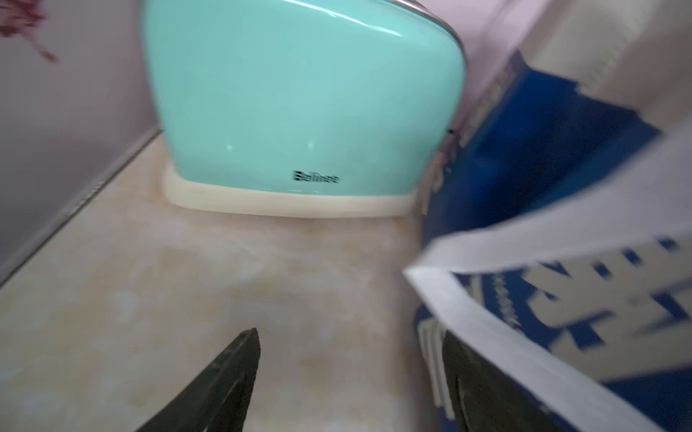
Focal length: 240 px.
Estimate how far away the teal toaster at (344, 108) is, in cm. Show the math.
True size ≈ 23.0 cm
Edge pixels: (157, 108), (457, 108)
Size in pixels = 457 - 157 = 300 px
Depth = focal length * true size / size in pixels = 240 * 23.0 / 300 = 18.4 cm
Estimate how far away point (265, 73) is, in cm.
15.5
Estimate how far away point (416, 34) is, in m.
0.162
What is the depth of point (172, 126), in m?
0.180
